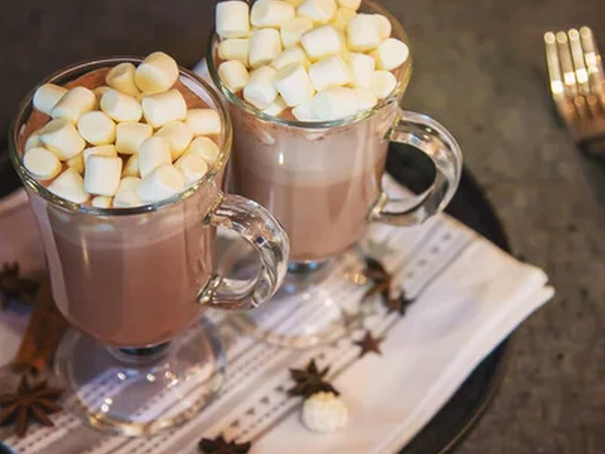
What's the depth of the pile of marshmallows seen at (122, 138) in this frame? Report lengths in centimetres. Round it. Just the number.

49

how long is the thing, the pile of marshmallows seen at (122, 138)
Report lengths in centimetres. Round it. Just the number.

7

Longest visible extent of the glass mug seen at (147, 283)? Report lengths in centimetres. Round it. Just the number.

14

